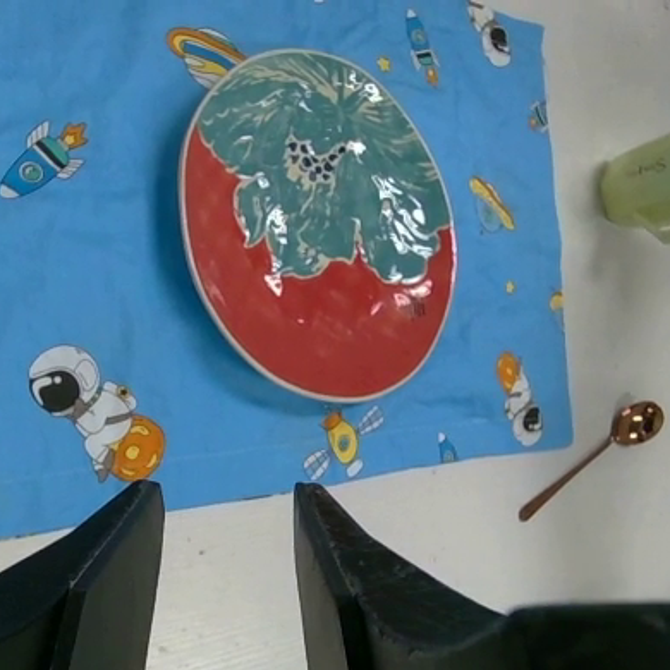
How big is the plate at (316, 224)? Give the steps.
Actual span ~ 21.3 cm
Opposite edges: (287, 48), (346, 400)
Span in the image = sqrt((346 - 287)**2 + (400 - 48)**2) = 357 px
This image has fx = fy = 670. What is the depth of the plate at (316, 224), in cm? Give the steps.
Depth = focal length * actual span / span in the image = 670 * 21.3 / 357 = 40.0 cm
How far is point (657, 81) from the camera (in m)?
0.689
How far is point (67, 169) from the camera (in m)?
0.340
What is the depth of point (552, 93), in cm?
58.2
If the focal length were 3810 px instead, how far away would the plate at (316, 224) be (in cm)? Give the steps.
Depth = focal length * actual span / span in the image = 3810 * 21.3 / 357 = 227.3 cm
